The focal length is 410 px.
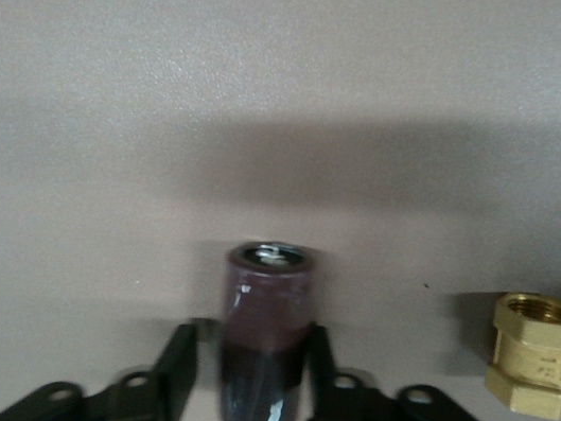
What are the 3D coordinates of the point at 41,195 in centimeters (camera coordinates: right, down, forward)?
(-9.1, -0.6, 15.5)

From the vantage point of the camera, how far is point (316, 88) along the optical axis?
14.1cm

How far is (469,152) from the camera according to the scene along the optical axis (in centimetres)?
14.3

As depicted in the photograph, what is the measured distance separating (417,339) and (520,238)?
0.175 feet

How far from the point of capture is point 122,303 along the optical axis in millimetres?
162

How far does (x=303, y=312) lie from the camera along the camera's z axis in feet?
0.457

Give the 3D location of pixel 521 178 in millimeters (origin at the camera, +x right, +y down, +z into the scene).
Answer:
(84, -11, 143)

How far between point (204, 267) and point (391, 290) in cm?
7.1

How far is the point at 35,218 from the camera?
0.157 metres

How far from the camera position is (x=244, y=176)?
0.149 meters

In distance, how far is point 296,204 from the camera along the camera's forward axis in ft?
0.492

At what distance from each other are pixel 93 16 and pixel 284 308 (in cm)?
11.9

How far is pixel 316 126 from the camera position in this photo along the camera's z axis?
144mm

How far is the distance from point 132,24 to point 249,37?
0.135 ft

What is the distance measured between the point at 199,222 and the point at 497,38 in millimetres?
120

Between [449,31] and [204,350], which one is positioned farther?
[204,350]

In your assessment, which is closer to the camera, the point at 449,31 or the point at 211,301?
the point at 449,31

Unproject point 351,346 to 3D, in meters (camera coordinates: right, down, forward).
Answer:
(0.028, 0.053, 0.161)

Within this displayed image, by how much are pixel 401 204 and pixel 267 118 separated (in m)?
0.057

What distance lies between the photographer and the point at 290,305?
13.4cm
